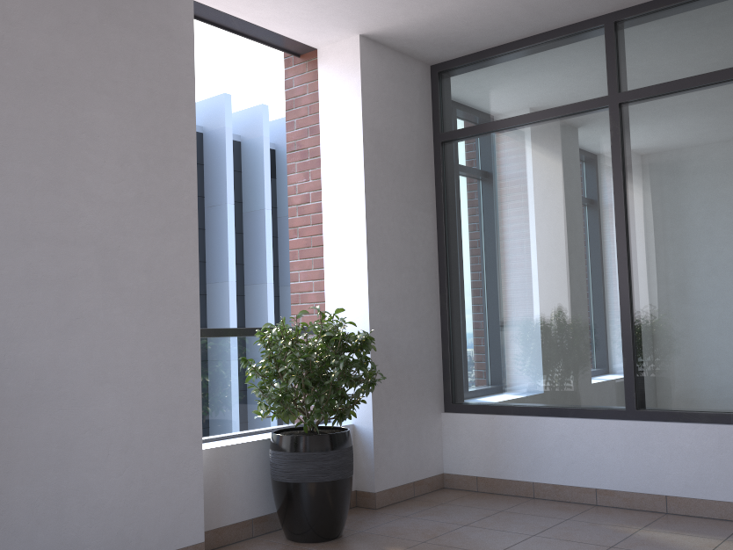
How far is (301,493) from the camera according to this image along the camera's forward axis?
12.7 feet

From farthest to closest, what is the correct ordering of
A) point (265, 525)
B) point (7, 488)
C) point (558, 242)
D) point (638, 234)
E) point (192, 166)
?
point (558, 242) > point (638, 234) > point (265, 525) > point (192, 166) > point (7, 488)

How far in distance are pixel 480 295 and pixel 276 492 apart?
1974mm

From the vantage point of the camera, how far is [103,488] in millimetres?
3224

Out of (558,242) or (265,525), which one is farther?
(558,242)

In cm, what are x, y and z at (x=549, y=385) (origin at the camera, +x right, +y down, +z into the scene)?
(113, 68, 484)

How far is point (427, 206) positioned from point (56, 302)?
2804 mm

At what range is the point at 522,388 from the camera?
16.2ft

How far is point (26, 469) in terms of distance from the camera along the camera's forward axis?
2.97m

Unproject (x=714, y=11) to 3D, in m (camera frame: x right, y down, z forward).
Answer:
(1.91, -1.44, 4.33)

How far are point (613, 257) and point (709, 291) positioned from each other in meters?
0.57

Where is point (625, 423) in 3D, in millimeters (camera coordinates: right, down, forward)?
(1481, 848, 4475)

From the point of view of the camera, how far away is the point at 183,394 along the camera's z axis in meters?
3.58

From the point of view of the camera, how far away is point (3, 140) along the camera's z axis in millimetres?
3004

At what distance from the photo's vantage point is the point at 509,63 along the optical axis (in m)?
5.11

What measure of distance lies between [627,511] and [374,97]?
288 centimetres

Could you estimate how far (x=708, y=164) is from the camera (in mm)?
4317

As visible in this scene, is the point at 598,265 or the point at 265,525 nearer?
the point at 265,525

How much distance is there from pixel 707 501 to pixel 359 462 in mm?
1941

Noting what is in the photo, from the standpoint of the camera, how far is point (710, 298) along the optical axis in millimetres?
4281

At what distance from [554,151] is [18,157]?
3145 mm

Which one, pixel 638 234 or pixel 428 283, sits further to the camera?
pixel 428 283

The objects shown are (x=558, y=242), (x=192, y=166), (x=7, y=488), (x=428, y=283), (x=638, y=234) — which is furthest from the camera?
(x=428, y=283)
